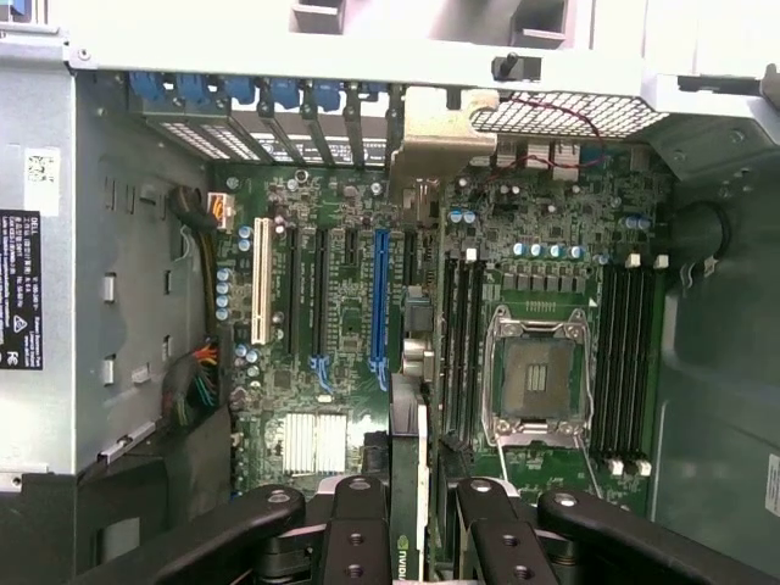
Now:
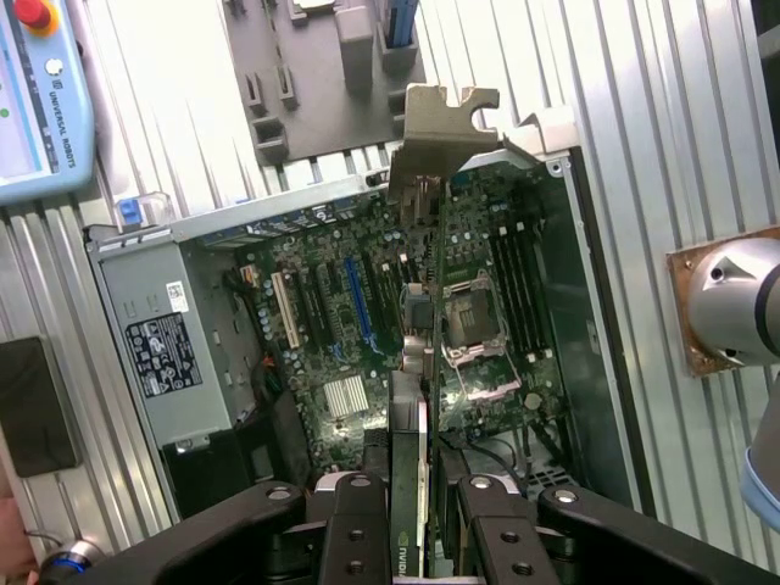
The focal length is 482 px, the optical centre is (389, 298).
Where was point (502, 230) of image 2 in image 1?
[634, 259]
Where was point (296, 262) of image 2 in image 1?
[301, 213]
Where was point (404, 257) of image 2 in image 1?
[471, 255]
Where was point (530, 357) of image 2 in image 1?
[616, 466]
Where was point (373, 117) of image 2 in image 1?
[484, 32]
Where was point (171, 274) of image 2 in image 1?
[42, 132]
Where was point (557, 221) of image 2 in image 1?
[773, 265]
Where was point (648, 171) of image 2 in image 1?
out of view
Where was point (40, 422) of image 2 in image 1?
out of view
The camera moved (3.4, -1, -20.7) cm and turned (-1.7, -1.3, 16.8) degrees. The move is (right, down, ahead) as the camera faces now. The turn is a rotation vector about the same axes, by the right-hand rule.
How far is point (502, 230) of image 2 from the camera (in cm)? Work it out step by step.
Match in image 1: (634, 259)
Lens distortion: small
Without the rotation = (634, 259) rotated by (1.7, 1.3, -16.8) degrees = (625, 172)
Shift in x = 625 - 502 = 123 px
Pixels from centre = 625 - 389 = 236 px
Depth = (focal length * move right - pixels from centre * move ahead) / shift = (482 * 3.4 - 236 * (-20.7)) / 123 = (1638.8 - (-4885.2)) / 123 = 6524 / 123 = 53.0 cm
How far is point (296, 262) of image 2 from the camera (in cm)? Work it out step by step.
Match in image 1: (301, 213)
Lens distortion: small
Without the rotation = (301, 213) rotated by (1.7, 1.3, -16.8) degrees = (289, 226)
Shift in y = 226 - 262 = -36 px
Pixels from centre = 226 - 298 = -72 px
Depth = (focal length * move down - pixels from centre * move ahead) / shift = (482 * (-1) - (-72) * (-20.7)) / (-36) = (-482 - 1490.4) / (-36) = -1972.4 / (-36) = 54.8 cm
